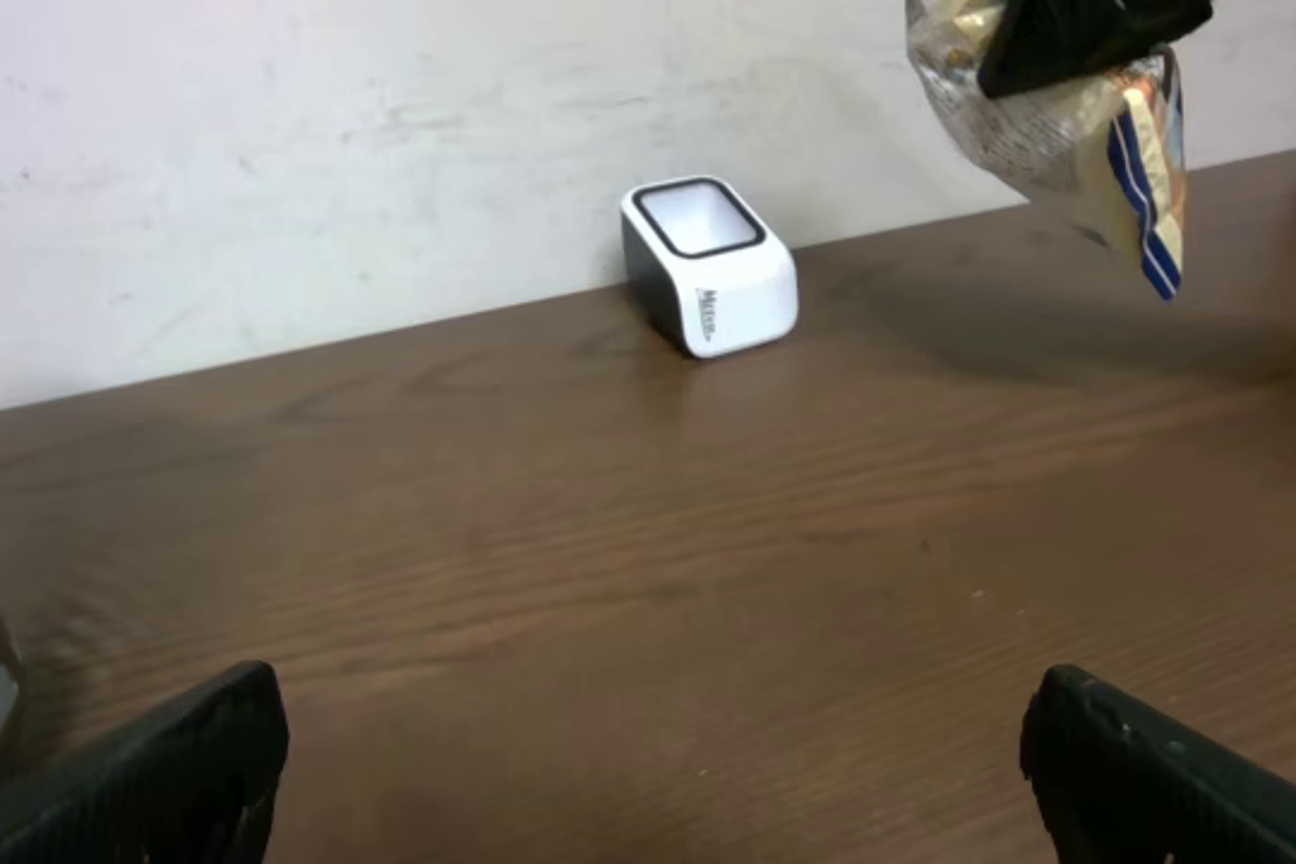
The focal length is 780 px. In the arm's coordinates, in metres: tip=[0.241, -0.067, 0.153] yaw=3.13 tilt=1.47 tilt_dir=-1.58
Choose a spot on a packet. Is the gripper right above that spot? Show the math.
Packet: at (1078, 140)
Where the gripper would land: below the image
Error right in the image ≈ 0.183 m
Error up in the image ≈ 0.280 m
Image right, in the arm's axes = (cos(yaw), sin(yaw)) = (cos(3.13), sin(3.13)) = (-1.000, 0.012)
Image up, in the arm's axes = (-sin(yaw), cos(yaw)) = (-0.012, -1.000)
Move = error right · image right + error up · image up = 0.183 · (-1.000, 0.012) + 0.280 · (-0.012, -1.000) = (-0.186, -0.278) m
Goal = tip + move = (0.241, -0.067) + (-0.186, -0.278) = (0.055, -0.345) m
Length of the move = √((-0.186)² + (-0.278)²) = 0.334 m
Lined up (within 0.02 m)? 0.334 ≥ 0.02, so no
